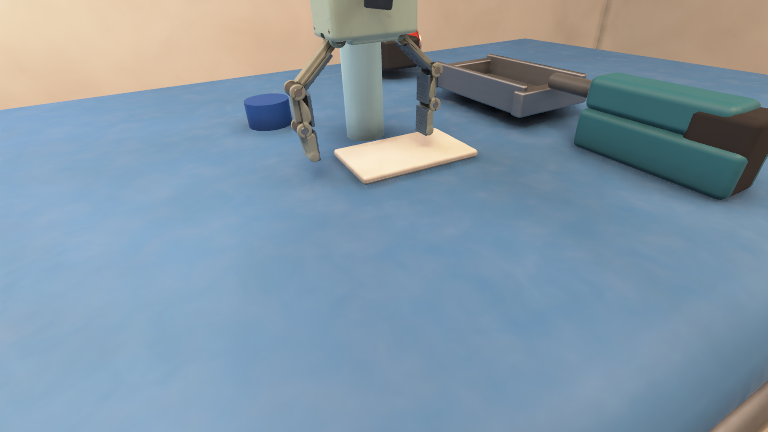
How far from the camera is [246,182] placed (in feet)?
1.509

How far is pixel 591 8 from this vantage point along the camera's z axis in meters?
2.614

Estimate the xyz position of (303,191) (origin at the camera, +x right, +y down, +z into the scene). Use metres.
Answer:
(-0.090, -0.027, 0.436)

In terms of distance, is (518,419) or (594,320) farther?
(594,320)

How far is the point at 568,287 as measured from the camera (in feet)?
0.959

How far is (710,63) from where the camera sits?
2240 mm

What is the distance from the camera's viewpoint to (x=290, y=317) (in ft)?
0.906

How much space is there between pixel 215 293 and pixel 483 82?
499 millimetres

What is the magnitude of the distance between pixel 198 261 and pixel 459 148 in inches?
12.96

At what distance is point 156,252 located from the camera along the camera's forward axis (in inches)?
13.69

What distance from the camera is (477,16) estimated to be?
87.91 inches

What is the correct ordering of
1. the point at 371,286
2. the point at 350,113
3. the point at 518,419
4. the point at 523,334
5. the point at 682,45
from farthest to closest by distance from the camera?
the point at 682,45 > the point at 350,113 > the point at 371,286 > the point at 523,334 > the point at 518,419

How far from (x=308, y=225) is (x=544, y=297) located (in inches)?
8.55

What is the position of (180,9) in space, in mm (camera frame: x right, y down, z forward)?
(-823, -835, 1576)

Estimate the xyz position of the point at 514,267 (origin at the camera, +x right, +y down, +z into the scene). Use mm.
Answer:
(105, 41, 314)

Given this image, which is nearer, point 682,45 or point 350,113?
point 350,113

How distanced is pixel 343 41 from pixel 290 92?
0.073 meters

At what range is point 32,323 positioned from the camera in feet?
0.918

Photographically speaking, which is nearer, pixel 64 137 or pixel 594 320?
pixel 594 320

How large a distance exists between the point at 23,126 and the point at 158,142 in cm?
30.1

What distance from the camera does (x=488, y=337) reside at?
10.06 inches

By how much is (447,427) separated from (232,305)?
17.3 cm

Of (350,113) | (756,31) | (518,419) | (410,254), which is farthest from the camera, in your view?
(756,31)
